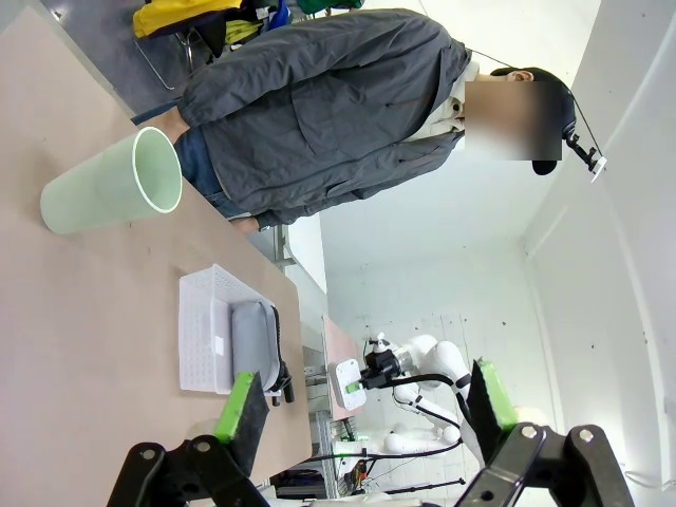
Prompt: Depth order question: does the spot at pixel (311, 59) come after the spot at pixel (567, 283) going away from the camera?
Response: No

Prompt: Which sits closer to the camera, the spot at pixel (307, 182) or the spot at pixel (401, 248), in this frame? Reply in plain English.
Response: The closer one is the spot at pixel (307, 182).

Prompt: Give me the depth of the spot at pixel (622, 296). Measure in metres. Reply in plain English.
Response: It's about 2.11 meters away.

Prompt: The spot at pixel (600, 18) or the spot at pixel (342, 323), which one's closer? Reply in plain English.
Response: The spot at pixel (600, 18), I think.

